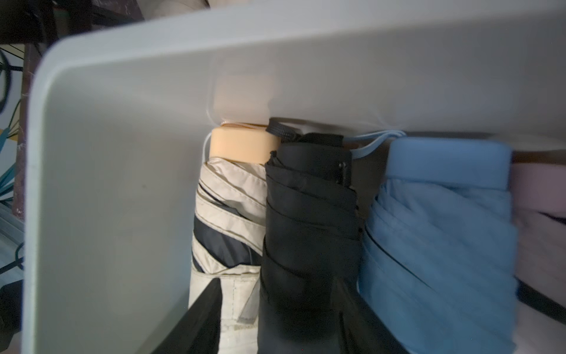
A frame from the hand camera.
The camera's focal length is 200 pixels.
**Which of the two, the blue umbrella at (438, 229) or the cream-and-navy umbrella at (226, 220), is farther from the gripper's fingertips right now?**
blue umbrella

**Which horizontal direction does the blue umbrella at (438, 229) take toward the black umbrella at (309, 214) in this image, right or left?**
left

